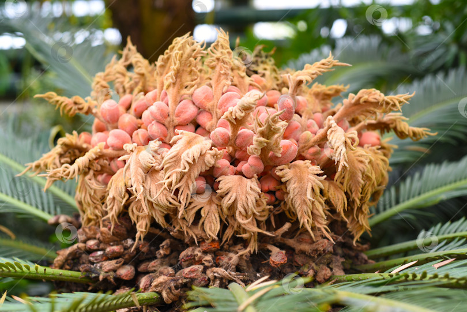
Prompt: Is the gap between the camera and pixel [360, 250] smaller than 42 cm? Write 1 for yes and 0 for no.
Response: 0

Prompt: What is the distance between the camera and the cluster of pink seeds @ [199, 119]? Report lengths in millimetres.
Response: It's roughly 665 mm from the lens.

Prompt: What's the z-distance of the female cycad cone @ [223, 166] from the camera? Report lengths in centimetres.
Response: 63.2 cm or so.

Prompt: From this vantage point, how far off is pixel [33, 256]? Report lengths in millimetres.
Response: Pixel [33, 256] sits about 817 mm away.

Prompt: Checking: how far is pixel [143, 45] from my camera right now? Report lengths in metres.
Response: Approximately 0.993 m.

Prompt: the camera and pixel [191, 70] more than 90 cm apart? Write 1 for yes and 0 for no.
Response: 0

